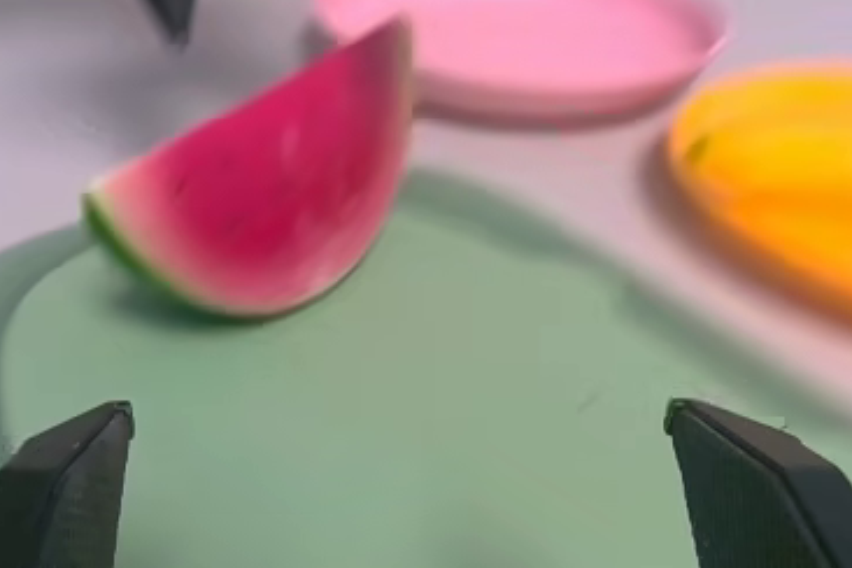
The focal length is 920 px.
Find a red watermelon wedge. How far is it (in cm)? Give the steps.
Position in the image: (247, 215)
Endpoints: (239, 107), (336, 282)
Size in the image = sqrt((336 - 239)^2 + (282 - 107)^2) = 200 px
True size: about 5.6 cm
Depth = focal length * true size / size in the image = 920 * 5.6 / 200 = 25.8 cm
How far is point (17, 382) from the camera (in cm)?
23.5
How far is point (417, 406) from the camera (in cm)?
23.0
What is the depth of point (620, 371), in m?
0.24
